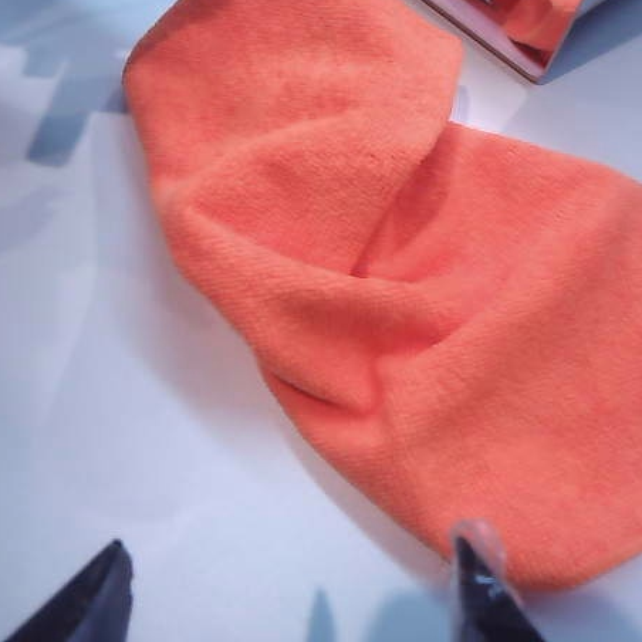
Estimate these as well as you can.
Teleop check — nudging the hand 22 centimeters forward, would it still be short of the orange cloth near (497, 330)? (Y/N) N.
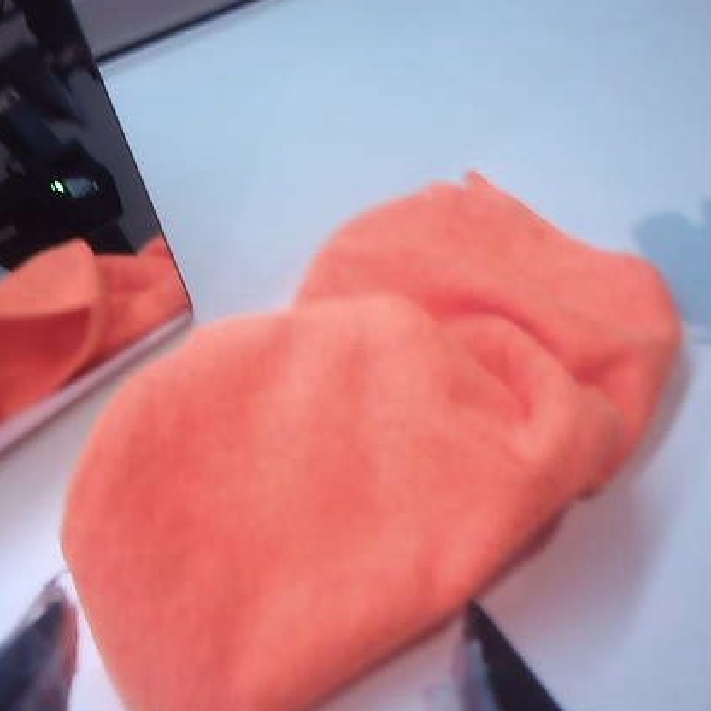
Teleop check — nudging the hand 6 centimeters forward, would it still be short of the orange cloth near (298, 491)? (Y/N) Y.
